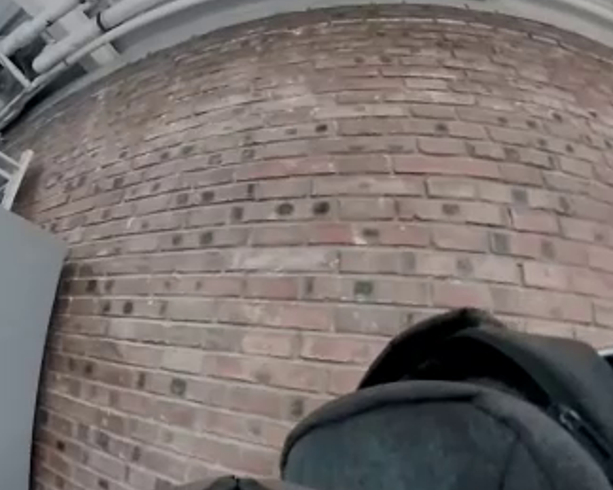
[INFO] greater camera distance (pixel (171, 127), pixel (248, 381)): pixel (171, 127)
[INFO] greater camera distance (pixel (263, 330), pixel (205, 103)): pixel (205, 103)
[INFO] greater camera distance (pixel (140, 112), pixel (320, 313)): pixel (140, 112)
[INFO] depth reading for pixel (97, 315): 61.4 centimetres
